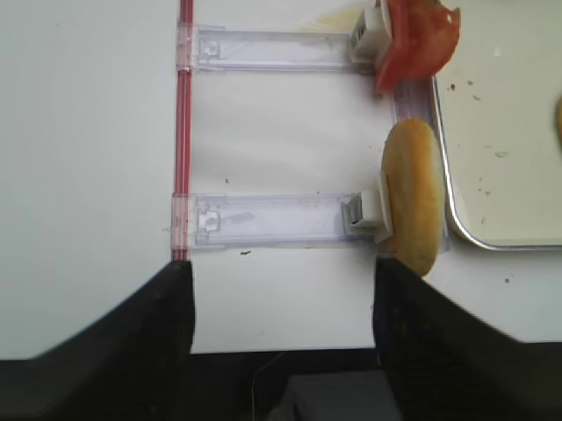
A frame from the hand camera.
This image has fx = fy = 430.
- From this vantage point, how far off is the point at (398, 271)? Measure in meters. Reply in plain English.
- The point at (398, 271) appears at a camera distance of 0.106 meters.
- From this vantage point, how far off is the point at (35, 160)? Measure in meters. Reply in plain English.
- The point at (35, 160) appears at a camera distance of 0.301 meters.
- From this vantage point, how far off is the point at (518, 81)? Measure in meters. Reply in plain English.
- The point at (518, 81) appears at a camera distance of 0.349 meters.
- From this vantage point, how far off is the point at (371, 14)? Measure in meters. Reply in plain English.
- The point at (371, 14) appears at a camera distance of 0.303 meters.
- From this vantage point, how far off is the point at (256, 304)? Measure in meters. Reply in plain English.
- The point at (256, 304) appears at a camera distance of 0.288 meters.
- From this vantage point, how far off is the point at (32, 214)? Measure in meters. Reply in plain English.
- The point at (32, 214) appears at a camera distance of 0.291 meters.
